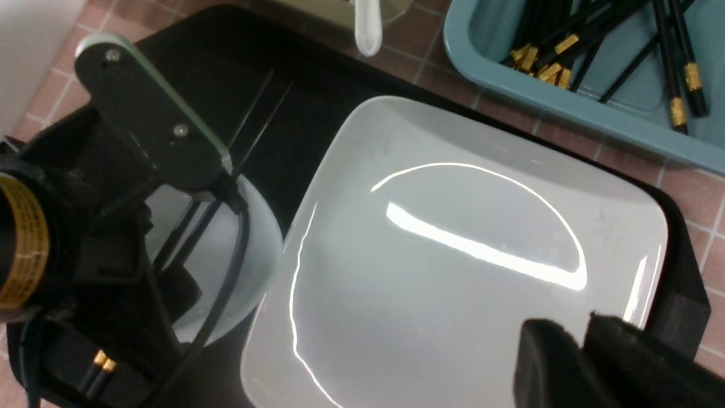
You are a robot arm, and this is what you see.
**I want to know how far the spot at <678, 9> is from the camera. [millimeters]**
405

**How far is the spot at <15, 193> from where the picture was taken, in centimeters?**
20

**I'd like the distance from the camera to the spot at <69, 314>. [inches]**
9

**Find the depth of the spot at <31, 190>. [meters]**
0.21

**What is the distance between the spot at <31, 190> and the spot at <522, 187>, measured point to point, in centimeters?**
29

